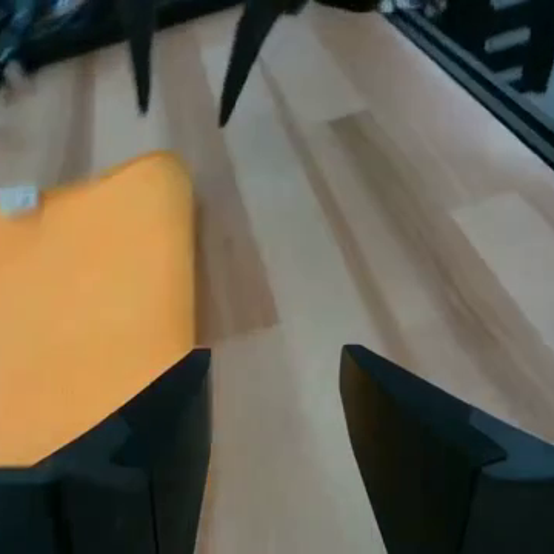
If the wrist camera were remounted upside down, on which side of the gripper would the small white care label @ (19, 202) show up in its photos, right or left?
right
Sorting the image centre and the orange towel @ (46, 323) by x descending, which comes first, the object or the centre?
the centre
